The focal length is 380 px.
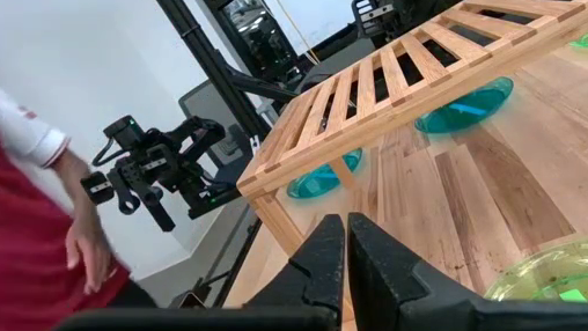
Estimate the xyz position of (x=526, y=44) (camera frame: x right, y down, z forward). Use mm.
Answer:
(137, -72, 216)

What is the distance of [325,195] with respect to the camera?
617 mm

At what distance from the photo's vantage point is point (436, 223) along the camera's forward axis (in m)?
0.39

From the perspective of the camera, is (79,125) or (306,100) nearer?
(306,100)

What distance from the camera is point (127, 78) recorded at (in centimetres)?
273.6

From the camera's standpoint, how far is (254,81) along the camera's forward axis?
2.550 ft

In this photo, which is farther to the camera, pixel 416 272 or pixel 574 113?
pixel 574 113

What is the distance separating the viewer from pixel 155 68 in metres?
2.87

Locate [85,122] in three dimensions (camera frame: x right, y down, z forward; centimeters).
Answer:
(-139.0, -28.9, 255.2)

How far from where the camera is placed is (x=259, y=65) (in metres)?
3.89

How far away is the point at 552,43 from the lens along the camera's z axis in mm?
212

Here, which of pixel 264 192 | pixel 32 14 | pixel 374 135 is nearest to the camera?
pixel 374 135

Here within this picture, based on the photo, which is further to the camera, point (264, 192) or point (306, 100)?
point (306, 100)

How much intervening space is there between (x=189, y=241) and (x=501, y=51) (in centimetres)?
281.7

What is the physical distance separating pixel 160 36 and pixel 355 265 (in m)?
3.14

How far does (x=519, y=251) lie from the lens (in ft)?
0.99

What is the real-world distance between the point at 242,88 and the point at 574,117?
576mm

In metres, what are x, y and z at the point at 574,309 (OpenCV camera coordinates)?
(0.028, 0.014, 0.035)

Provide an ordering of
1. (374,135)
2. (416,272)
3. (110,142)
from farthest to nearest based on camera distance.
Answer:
(110,142) → (374,135) → (416,272)

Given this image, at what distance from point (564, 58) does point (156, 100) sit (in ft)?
8.98

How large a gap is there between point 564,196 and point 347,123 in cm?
21.5

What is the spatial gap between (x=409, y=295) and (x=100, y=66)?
2991 millimetres

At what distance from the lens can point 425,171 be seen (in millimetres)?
498
